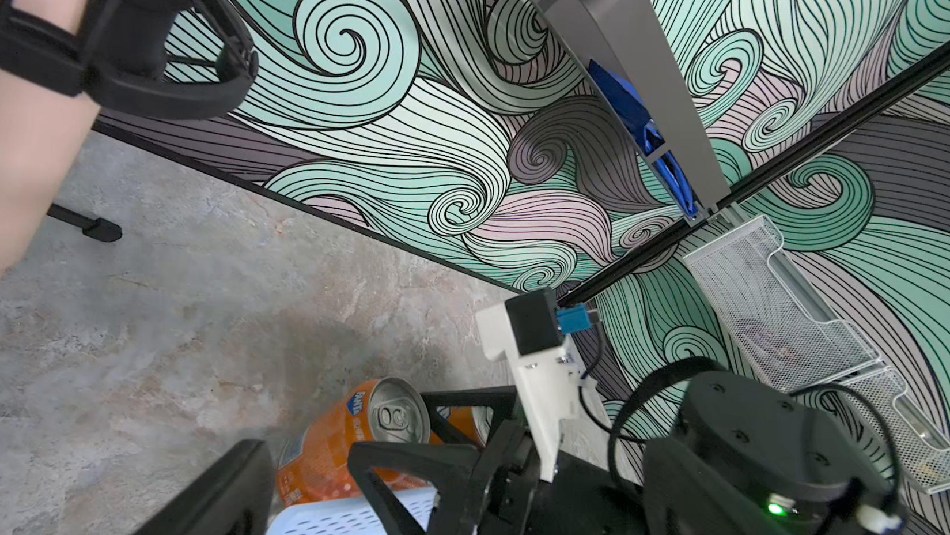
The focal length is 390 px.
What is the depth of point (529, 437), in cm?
22.2
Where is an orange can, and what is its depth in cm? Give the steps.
Location: (384, 414)
Opposite edges: (283, 498), (418, 394)
Size in the image = √((418 − 283)² + (498 − 394)²) = 170 px
True size ≈ 11.8 cm
Depth = focal length × true size ÷ size in the image = 390 × 11.8 ÷ 170 = 27.1 cm
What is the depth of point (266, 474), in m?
0.092
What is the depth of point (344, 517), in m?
0.246
